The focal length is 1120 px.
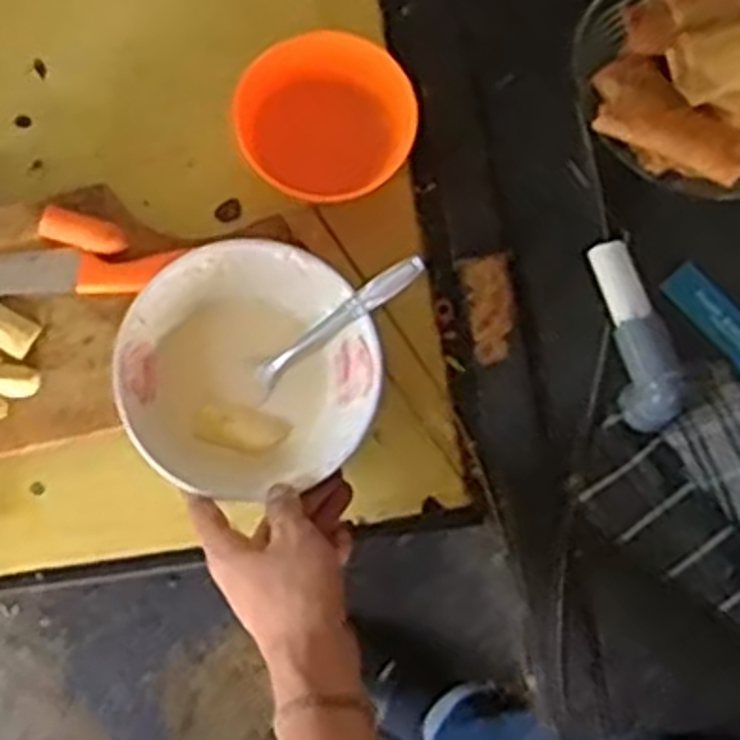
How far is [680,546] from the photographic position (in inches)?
28.75

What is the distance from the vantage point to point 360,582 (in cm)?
159.1

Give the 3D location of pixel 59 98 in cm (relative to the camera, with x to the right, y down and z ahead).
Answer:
(-22.1, -19.4, 76.8)

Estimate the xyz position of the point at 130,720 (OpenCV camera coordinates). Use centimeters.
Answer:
(-32.0, 46.5, 148.6)

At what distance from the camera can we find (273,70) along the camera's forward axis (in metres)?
0.712

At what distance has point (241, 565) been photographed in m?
0.595

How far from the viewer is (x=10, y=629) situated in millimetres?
1473

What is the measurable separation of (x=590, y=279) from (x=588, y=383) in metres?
0.066

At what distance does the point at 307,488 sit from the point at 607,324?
219 mm

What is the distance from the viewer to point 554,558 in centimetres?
72.9

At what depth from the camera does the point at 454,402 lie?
2.475 ft

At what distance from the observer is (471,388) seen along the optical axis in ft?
2.461

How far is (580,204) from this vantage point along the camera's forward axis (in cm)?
76.4

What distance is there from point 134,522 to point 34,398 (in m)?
0.103

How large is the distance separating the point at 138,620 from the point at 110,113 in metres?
0.946

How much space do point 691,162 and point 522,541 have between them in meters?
0.253

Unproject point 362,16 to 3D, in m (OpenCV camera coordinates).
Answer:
(-0.007, -0.257, 0.810)

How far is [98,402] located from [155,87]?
0.772ft
